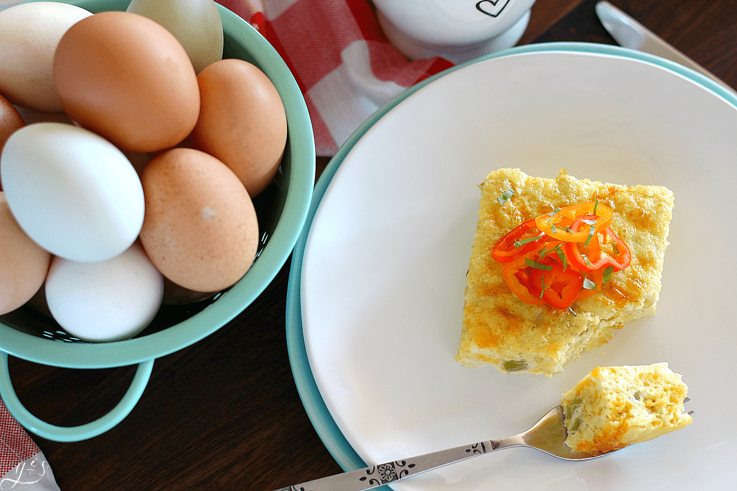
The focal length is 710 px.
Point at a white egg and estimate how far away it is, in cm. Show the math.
Location: (104, 295)
Edges: (47, 301), (162, 289)
Span in the image = √((162 − 47)² + (301 − 289)²) = 116 px
Real span ≈ 4.6 cm
Depth = focal length × real span ÷ span in the image = 710 × 4.6 ÷ 116 = 28.2 cm
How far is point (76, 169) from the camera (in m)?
0.26
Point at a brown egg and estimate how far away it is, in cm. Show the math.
Location: (126, 81)
Edges: (66, 32), (190, 131)
Span in the image = √((190 − 66)² + (131 − 32)²) = 159 px
Real span ≈ 6.0 cm
Depth = focal length × real span ÷ span in the image = 710 × 6.0 ÷ 159 = 26.8 cm
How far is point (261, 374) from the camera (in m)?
0.37
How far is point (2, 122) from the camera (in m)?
0.28
